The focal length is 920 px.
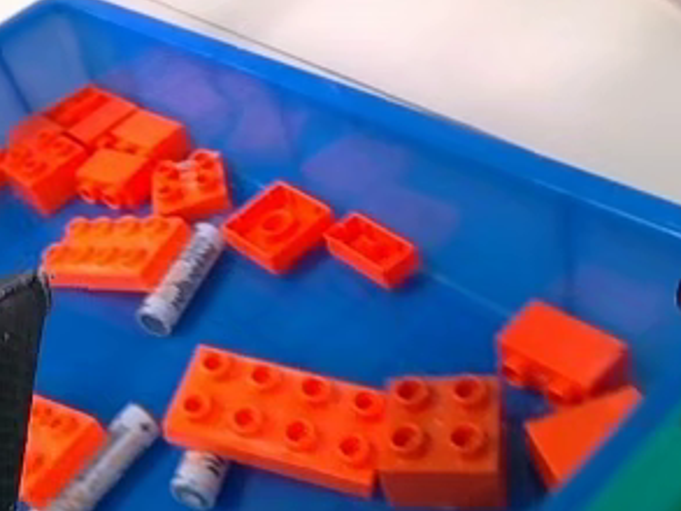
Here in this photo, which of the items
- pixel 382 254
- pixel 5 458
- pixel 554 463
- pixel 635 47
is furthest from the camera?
pixel 635 47

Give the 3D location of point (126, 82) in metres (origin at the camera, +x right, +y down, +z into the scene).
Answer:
(-0.098, -0.080, 0.413)

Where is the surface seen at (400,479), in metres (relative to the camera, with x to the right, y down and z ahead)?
(0.015, 0.058, 0.241)

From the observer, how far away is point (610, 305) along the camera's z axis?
25.5 centimetres

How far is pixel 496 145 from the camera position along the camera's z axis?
0.26 metres

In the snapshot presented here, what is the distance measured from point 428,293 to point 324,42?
0.606 feet

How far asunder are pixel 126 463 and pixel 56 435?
23mm

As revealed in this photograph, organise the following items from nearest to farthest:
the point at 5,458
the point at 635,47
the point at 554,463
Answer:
the point at 5,458 → the point at 554,463 → the point at 635,47

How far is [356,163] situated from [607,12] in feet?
0.59

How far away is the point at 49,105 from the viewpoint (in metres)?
0.43

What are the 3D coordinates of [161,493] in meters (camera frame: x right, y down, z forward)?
(-0.053, 0.071, 0.268)

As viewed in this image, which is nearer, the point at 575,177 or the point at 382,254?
the point at 575,177

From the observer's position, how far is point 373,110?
28.8cm

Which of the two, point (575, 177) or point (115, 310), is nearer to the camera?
point (575, 177)

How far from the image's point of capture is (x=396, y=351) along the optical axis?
28.6cm

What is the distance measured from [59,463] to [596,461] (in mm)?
158

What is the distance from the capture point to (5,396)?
0.271 ft

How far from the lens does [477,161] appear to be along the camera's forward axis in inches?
10.18

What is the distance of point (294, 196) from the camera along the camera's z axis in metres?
0.33

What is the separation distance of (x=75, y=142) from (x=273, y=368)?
0.18m

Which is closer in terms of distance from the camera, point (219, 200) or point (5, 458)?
point (5, 458)

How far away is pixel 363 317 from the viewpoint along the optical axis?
29.9cm

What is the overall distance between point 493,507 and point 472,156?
0.308 feet
